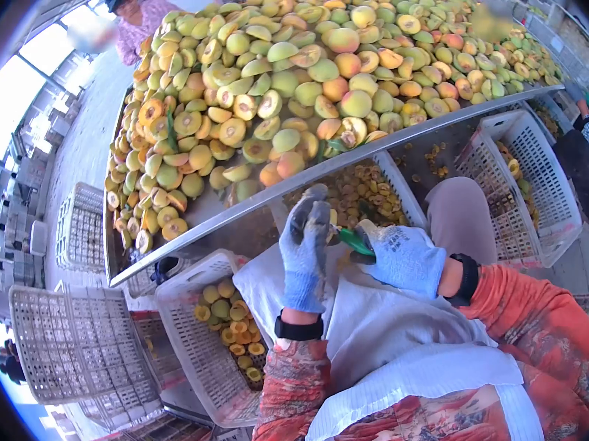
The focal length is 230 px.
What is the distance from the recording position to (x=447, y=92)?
400 mm

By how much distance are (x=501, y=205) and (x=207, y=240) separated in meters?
1.126

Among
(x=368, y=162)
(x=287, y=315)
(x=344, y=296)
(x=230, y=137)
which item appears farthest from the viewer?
(x=368, y=162)

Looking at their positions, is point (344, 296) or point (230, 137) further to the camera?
point (230, 137)

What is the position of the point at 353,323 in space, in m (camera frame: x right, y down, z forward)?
(0.103, 0.183, 0.363)

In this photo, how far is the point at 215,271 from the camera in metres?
0.697

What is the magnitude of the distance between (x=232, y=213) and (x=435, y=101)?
52.4 centimetres

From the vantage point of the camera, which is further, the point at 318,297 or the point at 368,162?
the point at 368,162

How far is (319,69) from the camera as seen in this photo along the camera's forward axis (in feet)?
1.289

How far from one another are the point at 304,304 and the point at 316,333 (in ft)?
0.181

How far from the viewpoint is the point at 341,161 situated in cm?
39.9

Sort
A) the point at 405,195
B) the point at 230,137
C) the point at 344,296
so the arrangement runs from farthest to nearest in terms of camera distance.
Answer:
the point at 405,195
the point at 230,137
the point at 344,296

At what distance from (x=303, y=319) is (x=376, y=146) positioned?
32.7cm

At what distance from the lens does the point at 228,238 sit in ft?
2.988

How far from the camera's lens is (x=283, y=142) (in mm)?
435

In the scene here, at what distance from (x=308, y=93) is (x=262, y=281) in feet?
1.330

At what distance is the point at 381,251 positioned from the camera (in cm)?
24.7

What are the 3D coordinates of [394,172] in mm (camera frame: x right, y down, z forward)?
(268, -132, 557)

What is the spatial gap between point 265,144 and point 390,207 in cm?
37.9

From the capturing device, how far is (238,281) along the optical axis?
1.529ft

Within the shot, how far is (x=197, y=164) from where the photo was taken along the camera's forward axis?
490 millimetres

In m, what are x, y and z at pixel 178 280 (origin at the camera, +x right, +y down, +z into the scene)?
(-0.382, 0.194, 0.654)
